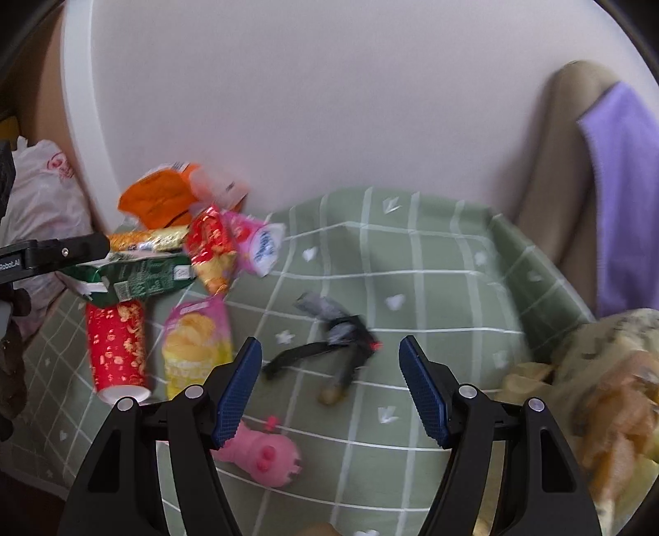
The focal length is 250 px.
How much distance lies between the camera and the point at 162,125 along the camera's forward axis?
0.238 meters

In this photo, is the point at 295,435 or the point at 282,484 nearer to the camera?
the point at 282,484

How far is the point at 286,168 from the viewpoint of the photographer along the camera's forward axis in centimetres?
27.0

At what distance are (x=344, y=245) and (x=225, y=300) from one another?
12.7cm

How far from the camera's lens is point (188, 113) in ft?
0.743

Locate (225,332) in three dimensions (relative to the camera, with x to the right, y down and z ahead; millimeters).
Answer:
(-87, 47, 198)

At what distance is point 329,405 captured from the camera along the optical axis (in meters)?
0.173

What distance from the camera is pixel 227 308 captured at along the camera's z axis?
23.1 cm

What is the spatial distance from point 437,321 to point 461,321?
0.064 feet

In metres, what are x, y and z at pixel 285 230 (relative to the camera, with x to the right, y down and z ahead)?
(-0.050, -0.052, 0.282)

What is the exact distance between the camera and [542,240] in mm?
192

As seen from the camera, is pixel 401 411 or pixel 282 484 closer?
pixel 282 484

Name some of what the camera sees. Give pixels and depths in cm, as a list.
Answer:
- black wrapper (329,342): 20.0 cm

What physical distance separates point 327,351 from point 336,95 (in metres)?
0.235

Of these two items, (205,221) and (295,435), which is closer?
(295,435)

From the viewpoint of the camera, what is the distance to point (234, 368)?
86mm

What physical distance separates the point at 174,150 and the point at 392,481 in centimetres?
42.5

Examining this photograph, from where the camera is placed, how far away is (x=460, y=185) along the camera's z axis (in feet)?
0.788
